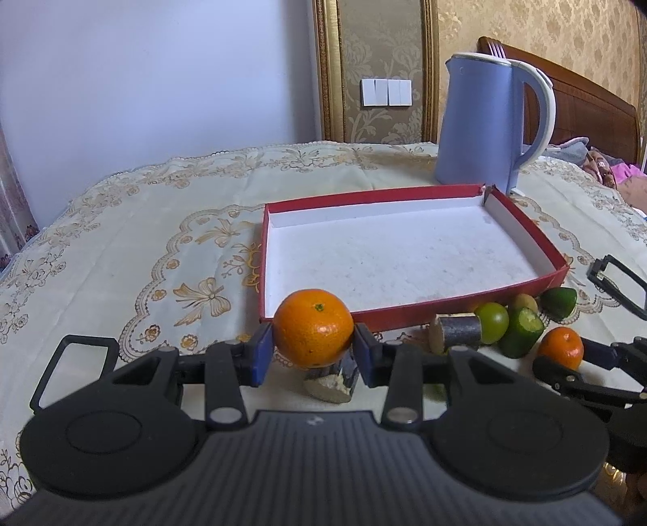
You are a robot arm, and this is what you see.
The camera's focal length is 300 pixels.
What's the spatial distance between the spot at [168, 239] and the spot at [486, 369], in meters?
It comes to 0.404 m.
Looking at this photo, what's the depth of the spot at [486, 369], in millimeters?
Roughly 79 mm.
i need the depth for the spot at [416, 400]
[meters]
Its depth is about 0.067 m.
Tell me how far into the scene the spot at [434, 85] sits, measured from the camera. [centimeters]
Roughly 84.0 cm.
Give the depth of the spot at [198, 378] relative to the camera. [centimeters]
I'd say 9.0 cm.
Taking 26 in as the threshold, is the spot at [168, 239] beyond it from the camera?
No
